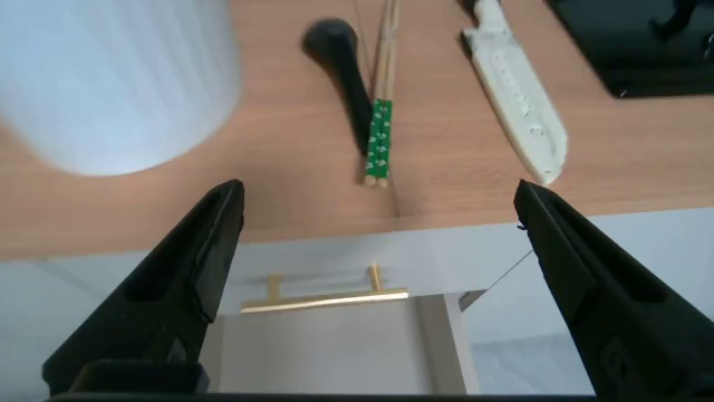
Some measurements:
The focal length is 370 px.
[request] I'd like to know which is nearer the camera: the chopsticks at [380, 123] or the white ribbed canister at [112, 77].
[reply] white ribbed canister
[request] Need depth of pixel [31, 44] from the camera. [cm]
[reply] 14.6
[request] Tell me how far into the scene pixel [505, 192] sits, measured from the camera. [cm]
[reply] 27.2
[request] Find the distance between the black spoon at [339, 67] and the camera. [cm]
[reply] 27.9
